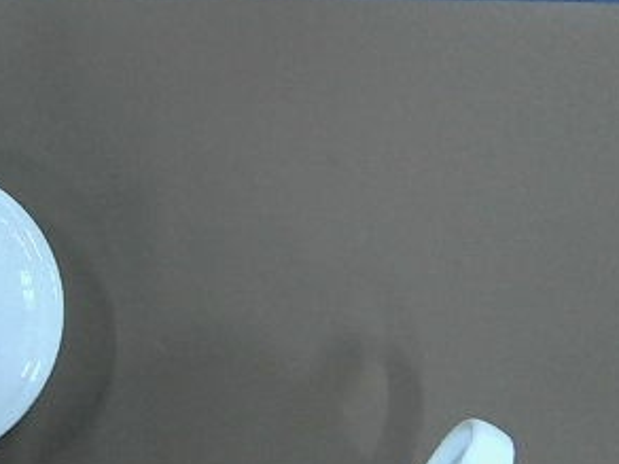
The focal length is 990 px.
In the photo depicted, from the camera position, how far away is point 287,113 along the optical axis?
36.1cm

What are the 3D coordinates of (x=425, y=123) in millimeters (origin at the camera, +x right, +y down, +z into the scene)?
(42, -39, 361)

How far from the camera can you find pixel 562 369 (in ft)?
1.159

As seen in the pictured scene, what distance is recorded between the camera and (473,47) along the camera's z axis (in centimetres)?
36.4

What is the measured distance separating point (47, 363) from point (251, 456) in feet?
0.260

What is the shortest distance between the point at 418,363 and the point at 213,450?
0.080 metres

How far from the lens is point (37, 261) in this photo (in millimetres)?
349

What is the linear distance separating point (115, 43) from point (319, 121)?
8.1 cm

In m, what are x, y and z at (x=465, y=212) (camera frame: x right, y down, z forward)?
(0.056, -0.007, 0.358)

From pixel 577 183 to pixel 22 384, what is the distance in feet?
0.693

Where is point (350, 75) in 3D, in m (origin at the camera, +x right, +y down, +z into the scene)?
(0.015, -0.058, 0.363)

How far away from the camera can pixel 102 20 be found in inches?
14.34

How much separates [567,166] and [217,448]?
0.162 metres

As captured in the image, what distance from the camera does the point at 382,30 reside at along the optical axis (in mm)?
365

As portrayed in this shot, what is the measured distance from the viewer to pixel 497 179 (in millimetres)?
360

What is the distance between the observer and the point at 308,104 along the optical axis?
1.186ft

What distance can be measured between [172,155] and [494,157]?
0.385 ft

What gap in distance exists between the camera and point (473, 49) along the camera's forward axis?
0.364m
